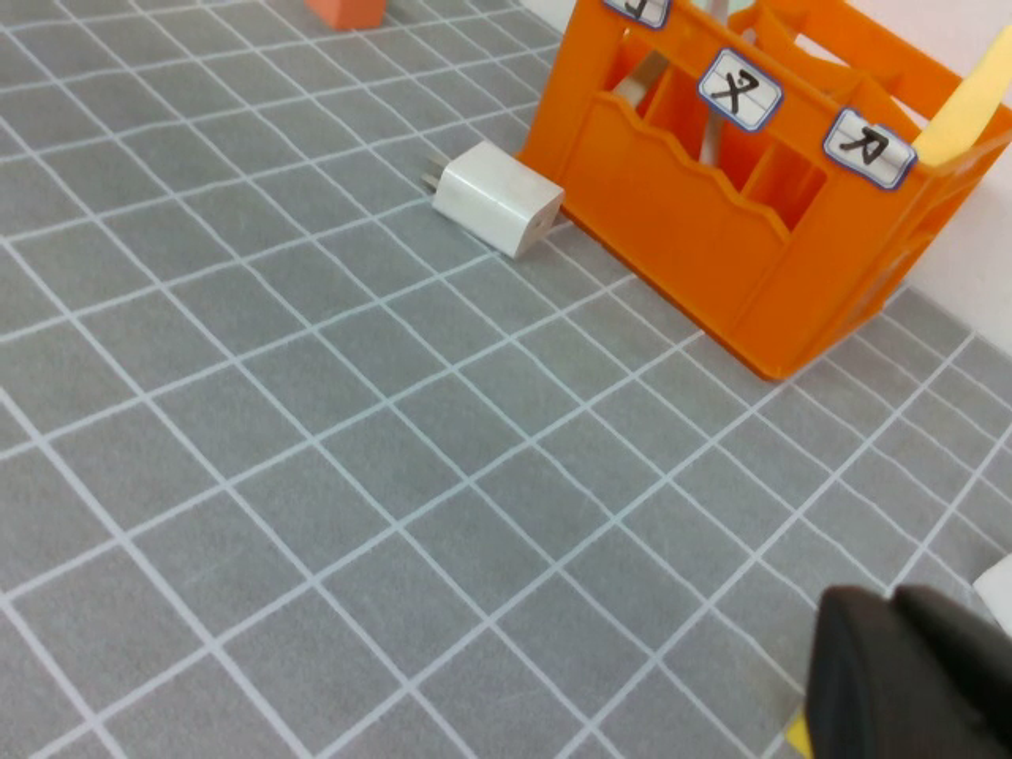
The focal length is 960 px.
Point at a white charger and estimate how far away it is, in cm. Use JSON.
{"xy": [490, 193], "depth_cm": 47.2}
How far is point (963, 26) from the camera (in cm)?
53.8
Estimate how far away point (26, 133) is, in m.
0.425
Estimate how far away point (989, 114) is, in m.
0.431
